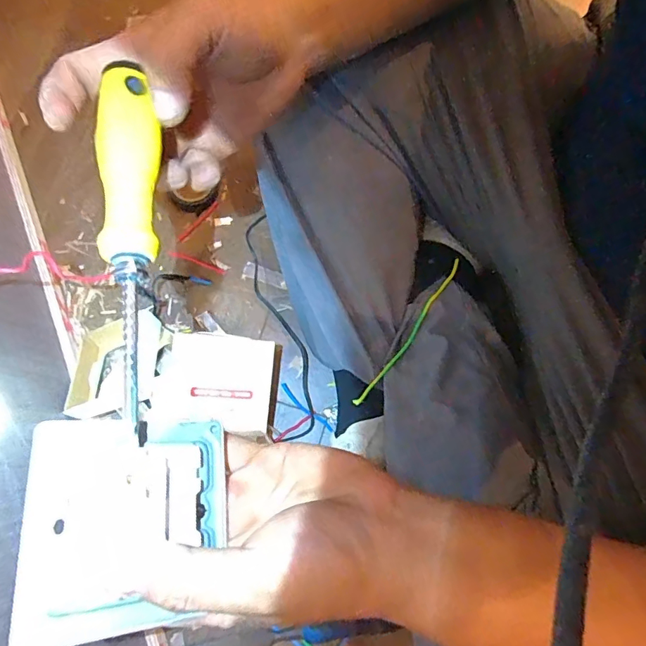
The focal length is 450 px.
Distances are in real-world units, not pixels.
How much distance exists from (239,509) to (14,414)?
26.7 cm

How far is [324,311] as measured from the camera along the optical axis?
17.83 inches

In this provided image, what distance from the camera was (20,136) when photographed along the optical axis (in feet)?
1.918

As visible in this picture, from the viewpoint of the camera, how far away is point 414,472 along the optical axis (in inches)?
14.66

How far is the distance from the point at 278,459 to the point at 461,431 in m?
0.195

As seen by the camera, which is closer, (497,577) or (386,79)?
(497,577)

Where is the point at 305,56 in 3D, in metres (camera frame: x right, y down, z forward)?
(-0.011, -0.168, 0.285)

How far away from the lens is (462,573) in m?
0.207

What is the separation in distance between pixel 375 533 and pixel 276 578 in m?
0.049

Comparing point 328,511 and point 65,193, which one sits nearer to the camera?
point 328,511

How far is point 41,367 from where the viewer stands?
46.0 centimetres

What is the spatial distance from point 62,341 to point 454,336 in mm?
444

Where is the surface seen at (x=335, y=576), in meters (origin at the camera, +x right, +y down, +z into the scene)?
(0.005, 0.107, 0.190)

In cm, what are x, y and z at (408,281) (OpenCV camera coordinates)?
(8.3, -4.0, 43.6)

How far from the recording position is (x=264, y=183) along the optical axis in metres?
0.464

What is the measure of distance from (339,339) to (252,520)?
9.41 inches

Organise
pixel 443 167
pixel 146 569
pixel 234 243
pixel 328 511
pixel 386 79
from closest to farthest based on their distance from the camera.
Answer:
pixel 146 569 → pixel 328 511 → pixel 386 79 → pixel 443 167 → pixel 234 243

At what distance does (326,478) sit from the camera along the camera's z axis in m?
0.233

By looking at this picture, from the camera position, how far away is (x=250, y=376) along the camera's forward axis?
0.444 metres

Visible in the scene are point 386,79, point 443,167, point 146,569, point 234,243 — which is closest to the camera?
point 146,569

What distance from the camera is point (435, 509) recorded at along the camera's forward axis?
0.737 ft

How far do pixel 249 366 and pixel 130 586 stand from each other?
10.86 inches

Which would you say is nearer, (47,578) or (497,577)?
(47,578)
